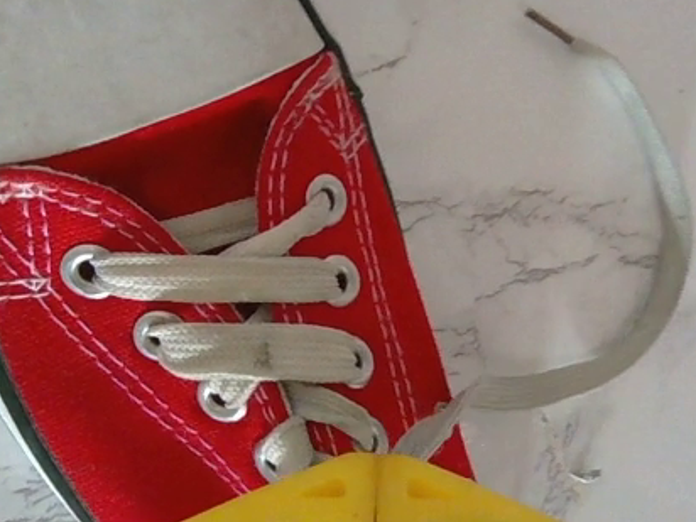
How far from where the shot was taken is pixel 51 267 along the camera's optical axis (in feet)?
0.371

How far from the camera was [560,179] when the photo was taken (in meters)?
0.201

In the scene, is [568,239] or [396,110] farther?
[568,239]

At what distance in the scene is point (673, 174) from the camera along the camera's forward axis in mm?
221

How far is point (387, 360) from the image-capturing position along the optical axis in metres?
0.132

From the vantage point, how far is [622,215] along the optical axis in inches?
8.35

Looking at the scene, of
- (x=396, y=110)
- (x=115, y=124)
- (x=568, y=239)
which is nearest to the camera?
(x=115, y=124)

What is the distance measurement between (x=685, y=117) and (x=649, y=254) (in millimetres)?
49

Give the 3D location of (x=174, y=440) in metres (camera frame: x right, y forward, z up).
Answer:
(-0.033, 0.125, -0.034)

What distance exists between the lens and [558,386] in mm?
204

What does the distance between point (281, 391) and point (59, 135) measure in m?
0.055

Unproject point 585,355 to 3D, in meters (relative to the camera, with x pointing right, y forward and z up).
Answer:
(0.076, 0.208, -0.030)

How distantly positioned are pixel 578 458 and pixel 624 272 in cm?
6.2

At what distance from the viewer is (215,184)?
0.122 metres

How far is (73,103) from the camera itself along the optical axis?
107 millimetres

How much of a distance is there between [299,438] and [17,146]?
0.066 m

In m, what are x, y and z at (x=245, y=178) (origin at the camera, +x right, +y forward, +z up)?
(-0.019, 0.123, 0.015)

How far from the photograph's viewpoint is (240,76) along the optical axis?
0.115 m

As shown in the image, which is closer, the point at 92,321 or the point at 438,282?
the point at 92,321

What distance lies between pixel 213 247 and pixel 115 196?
19 millimetres

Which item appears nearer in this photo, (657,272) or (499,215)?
(499,215)

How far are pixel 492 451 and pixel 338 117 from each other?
0.117 meters

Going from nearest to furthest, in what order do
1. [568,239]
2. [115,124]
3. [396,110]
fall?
1. [115,124]
2. [396,110]
3. [568,239]
